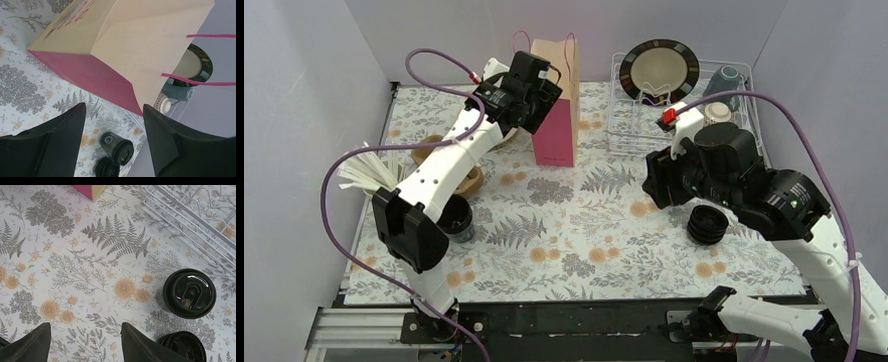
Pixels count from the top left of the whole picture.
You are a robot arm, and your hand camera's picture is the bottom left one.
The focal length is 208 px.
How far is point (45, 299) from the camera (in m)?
0.47
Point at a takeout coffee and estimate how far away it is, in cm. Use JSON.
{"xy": [189, 292], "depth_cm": 35.1}
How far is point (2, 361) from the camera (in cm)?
7.9
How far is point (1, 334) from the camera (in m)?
0.46
